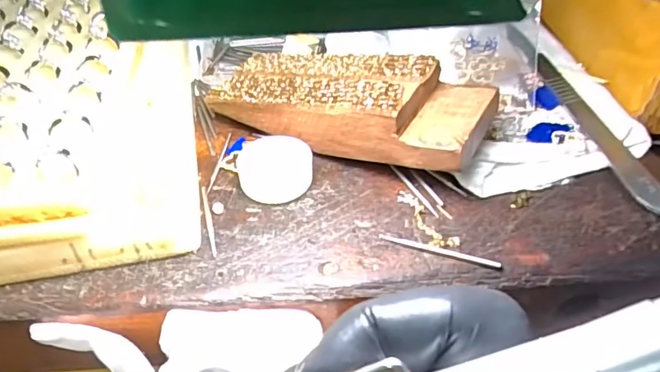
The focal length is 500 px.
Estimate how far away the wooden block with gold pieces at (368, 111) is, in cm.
22.9
